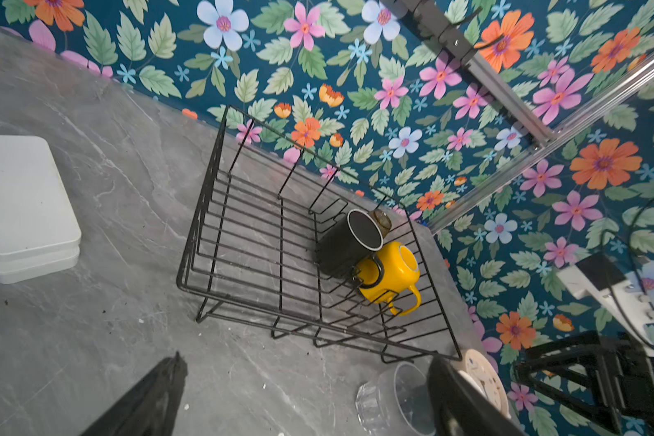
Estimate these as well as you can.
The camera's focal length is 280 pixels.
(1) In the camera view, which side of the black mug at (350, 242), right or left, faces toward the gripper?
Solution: left
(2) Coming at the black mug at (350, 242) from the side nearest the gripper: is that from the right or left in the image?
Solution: left
